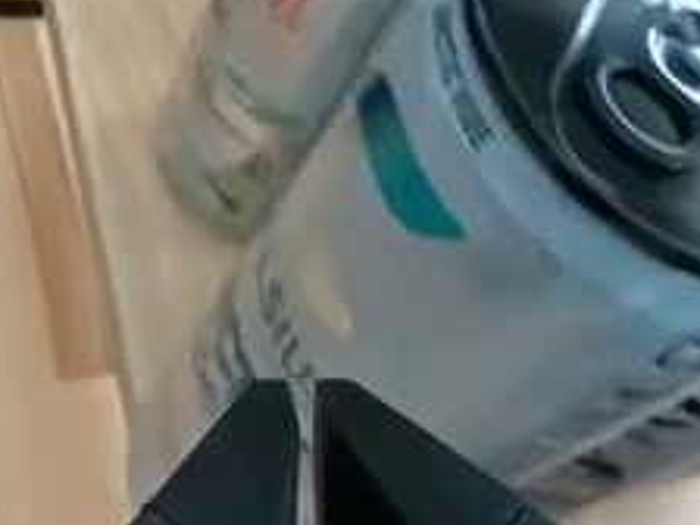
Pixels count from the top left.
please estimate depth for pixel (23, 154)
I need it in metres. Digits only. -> 0.419
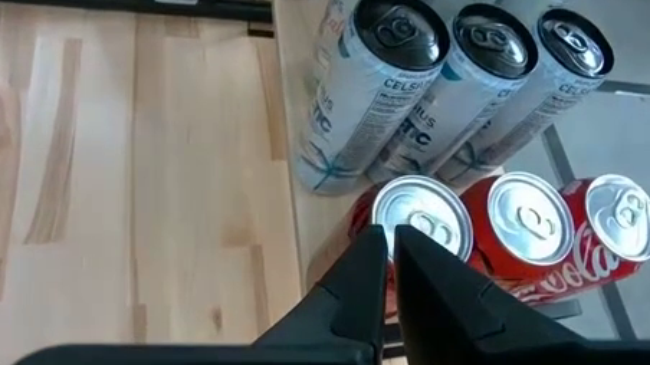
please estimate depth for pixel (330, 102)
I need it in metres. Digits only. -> 0.275
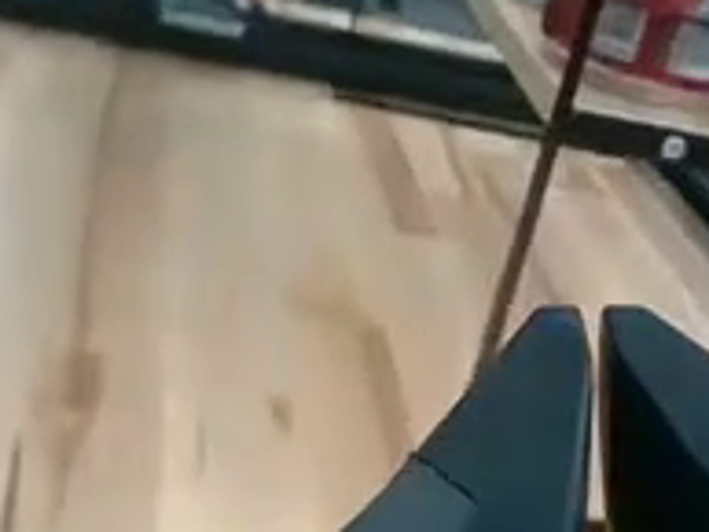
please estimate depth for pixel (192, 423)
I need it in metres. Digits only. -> 0.395
